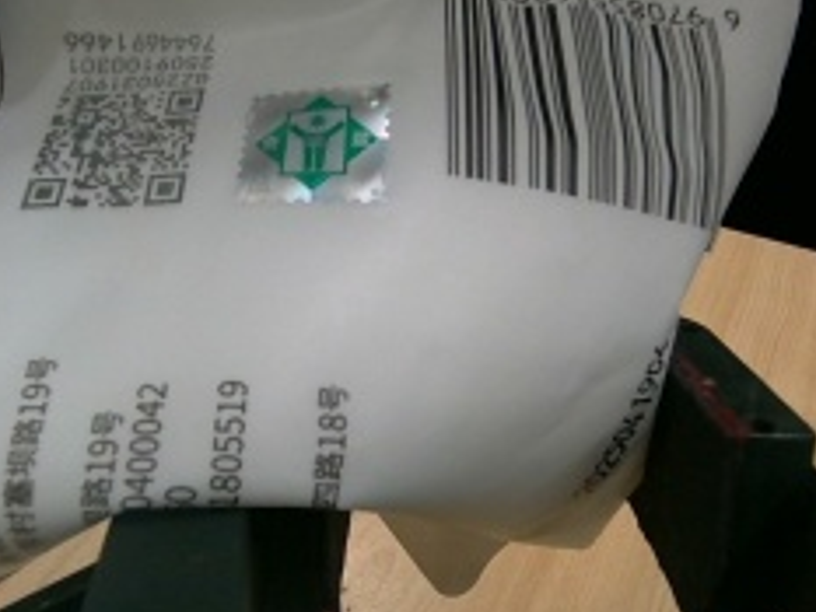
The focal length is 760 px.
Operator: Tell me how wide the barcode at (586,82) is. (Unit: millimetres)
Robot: roughly 29 millimetres
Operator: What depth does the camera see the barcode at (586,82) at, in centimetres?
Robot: roughly 7.6 centimetres
